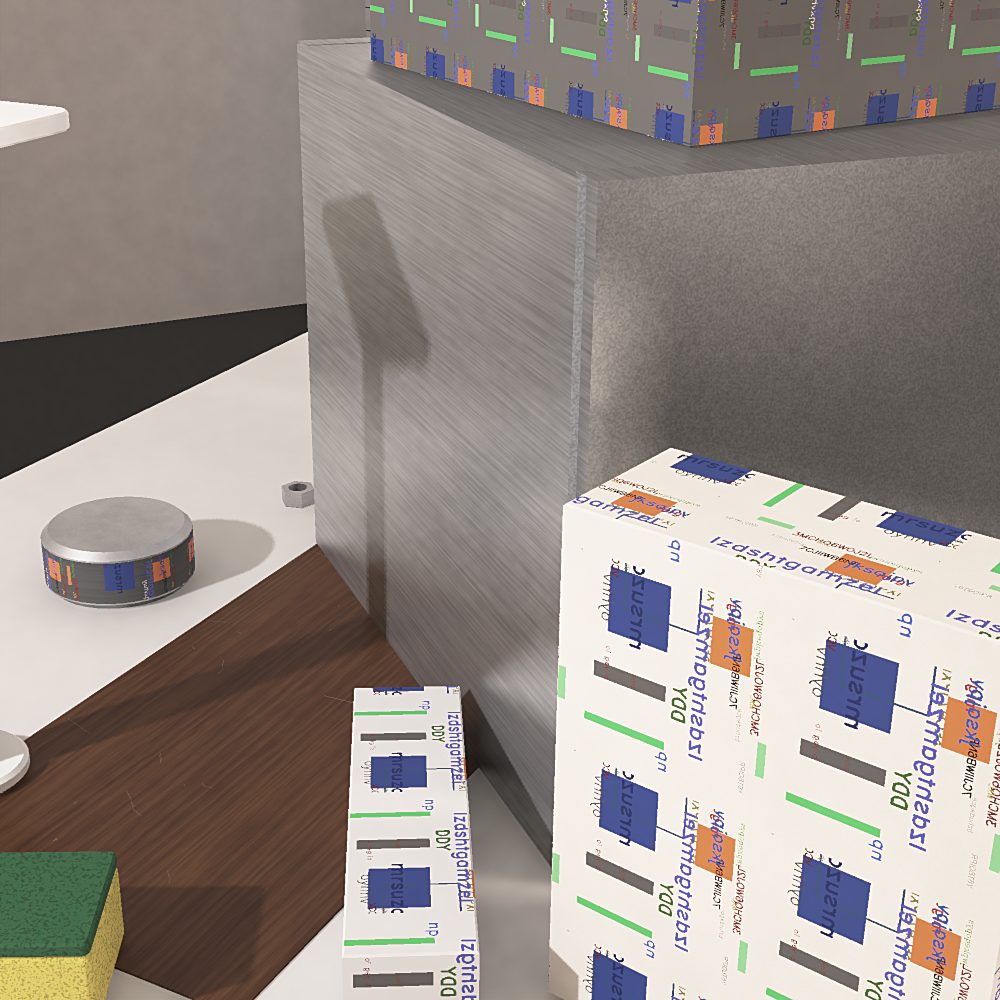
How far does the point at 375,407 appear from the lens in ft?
2.682

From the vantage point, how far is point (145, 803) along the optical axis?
2.353ft

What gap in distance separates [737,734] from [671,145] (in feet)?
0.770

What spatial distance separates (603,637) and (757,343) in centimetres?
14.0

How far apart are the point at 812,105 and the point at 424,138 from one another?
0.168m

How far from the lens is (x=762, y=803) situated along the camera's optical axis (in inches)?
20.19

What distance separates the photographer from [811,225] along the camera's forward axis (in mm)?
590

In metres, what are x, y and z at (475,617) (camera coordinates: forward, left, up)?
(0.721, 0.011, -0.053)

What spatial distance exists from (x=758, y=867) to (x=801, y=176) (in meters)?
0.247

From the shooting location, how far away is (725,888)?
1.753ft

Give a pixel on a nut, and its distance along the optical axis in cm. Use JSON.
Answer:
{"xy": [298, 494], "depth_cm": 101.7}

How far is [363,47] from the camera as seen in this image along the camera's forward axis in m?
0.845

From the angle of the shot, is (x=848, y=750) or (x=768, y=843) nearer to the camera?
(x=848, y=750)

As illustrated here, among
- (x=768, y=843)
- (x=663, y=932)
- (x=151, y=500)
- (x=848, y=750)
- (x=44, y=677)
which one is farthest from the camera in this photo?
(x=151, y=500)

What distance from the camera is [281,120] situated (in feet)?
12.839

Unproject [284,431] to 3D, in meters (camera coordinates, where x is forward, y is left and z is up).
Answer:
(1.145, 0.155, 0.049)

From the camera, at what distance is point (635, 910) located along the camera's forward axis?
564 mm

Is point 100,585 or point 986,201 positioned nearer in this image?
point 986,201
